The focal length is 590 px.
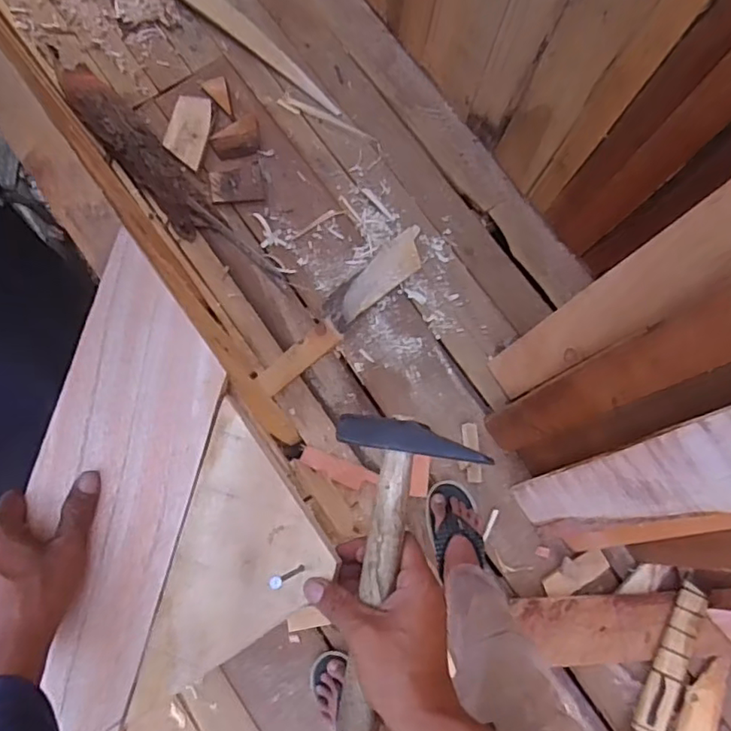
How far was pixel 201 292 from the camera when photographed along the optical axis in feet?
4.15

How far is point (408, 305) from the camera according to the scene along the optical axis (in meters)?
1.27

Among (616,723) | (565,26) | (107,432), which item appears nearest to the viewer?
(107,432)

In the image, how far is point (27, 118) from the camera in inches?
20.23

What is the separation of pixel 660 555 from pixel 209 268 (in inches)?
43.15

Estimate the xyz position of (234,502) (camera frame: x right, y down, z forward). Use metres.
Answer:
(-0.098, 0.102, 0.437)

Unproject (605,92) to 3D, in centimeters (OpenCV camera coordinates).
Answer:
(40.0, -45.5, 97.7)

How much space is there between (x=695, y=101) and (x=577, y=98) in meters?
0.22

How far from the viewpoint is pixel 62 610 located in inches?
15.54

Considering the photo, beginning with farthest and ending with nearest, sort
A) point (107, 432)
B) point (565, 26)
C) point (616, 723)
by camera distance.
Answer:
point (616, 723)
point (565, 26)
point (107, 432)

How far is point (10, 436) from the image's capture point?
2.163 ft

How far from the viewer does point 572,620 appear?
1111mm

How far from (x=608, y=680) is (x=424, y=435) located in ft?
3.27

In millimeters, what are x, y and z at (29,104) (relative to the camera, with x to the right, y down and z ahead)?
(-295, -230, 515)

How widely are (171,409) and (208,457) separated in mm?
48

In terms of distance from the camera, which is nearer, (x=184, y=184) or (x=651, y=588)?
(x=651, y=588)

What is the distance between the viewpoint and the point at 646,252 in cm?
74.9

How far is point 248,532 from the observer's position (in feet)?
1.42

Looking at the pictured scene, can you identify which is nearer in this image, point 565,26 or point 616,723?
point 565,26

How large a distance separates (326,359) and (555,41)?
719mm

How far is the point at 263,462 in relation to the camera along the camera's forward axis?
0.44 metres

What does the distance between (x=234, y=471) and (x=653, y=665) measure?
104.6 cm
